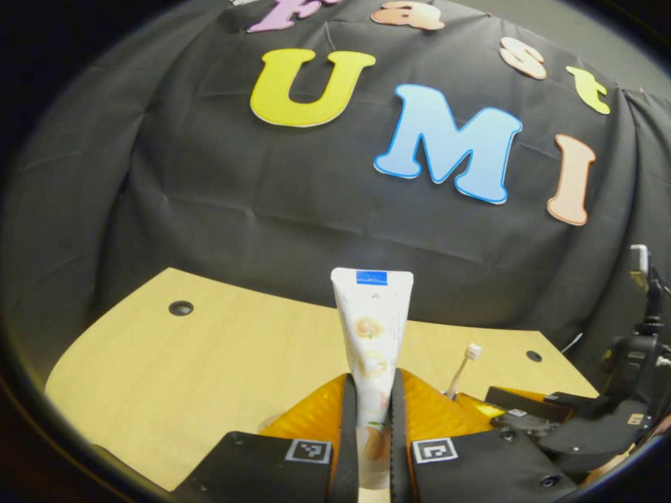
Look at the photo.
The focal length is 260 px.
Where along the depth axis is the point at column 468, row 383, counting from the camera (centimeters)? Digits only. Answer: 41.4
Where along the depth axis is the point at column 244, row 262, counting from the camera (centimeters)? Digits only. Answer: 81.4
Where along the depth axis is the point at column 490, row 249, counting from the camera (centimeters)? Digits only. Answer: 72.4
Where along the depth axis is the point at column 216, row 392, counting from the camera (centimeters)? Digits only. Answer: 32.8
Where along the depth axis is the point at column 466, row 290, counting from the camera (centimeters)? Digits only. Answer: 78.2
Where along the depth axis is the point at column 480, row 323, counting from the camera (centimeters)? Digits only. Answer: 82.5
